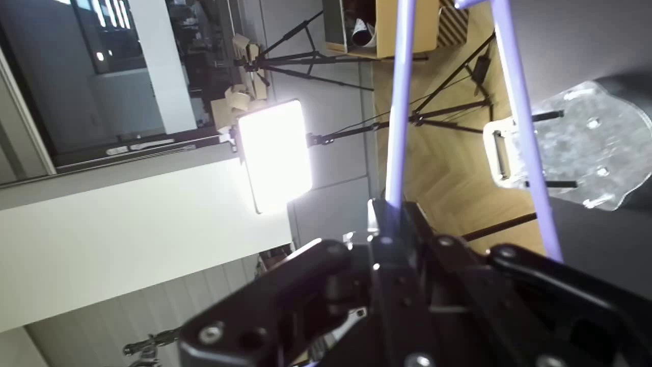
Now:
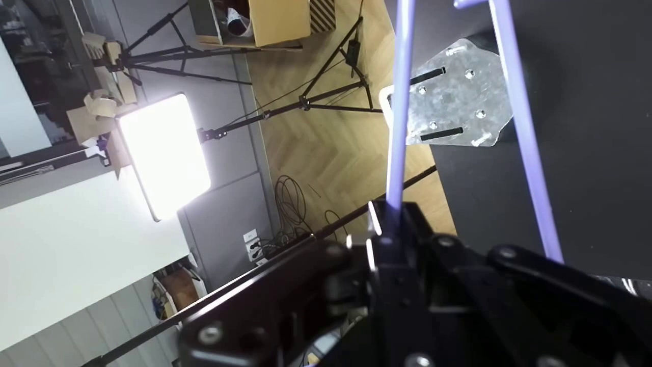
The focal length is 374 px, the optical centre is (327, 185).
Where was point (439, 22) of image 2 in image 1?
[565, 58]
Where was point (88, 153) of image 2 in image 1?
[222, 139]
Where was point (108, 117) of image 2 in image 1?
[241, 110]
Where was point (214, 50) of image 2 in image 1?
[339, 57]
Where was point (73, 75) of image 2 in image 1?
[223, 68]
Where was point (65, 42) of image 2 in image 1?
[221, 40]
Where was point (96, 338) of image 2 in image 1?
[204, 298]
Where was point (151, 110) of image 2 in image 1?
[267, 113]
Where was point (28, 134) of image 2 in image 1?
[181, 116]
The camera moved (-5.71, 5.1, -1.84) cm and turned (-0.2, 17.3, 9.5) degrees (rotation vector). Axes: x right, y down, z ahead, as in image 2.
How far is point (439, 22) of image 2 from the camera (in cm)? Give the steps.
Match in image 1: (565, 58)
Lens distortion: small
Corrected for the turn = (565, 58) rotated by (0.2, -17.3, -9.5) degrees = (409, 47)
Shift in x = 409 - 439 = -30 px
Pixels from centre = 409 - 327 = 82 px
Depth = (focal length * move right - pixels from centre * move ahead) / shift = (374 * (-5.71) - 82 * (-1.84)) / (-30) = (-2135.54 - (-150.88)) / (-30) = -1984.66 / (-30) = 66.2 cm
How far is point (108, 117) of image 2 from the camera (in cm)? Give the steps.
Match in image 1: (241, 110)
Lens distortion: small
Corrected for the turn = (241, 110) rotated by (0.2, -17.3, -9.5) degrees = (96, 126)
Shift in x = 96 - 108 = -12 px
Pixels from centre = 96 - 327 = -231 px
Depth = (focal length * move right - pixels from centre * move ahead) / shift = (374 * (-5.71) - (-231) * (-1.84)) / (-12) = (-2135.54 - 425.04) / (-12) = -2560.58 / (-12) = 213.4 cm
